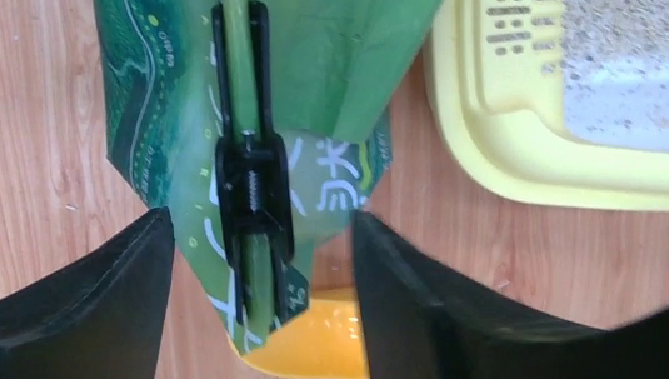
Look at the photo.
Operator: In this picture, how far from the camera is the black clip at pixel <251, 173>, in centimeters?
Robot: 14.7 cm
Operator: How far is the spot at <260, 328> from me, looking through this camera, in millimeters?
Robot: 169 mm
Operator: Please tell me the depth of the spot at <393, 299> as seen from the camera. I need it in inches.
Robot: 4.1 in
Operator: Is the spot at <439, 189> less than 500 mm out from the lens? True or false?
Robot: true
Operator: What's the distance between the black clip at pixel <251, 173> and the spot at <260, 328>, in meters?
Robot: 0.053 m
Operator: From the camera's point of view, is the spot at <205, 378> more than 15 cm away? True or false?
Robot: true
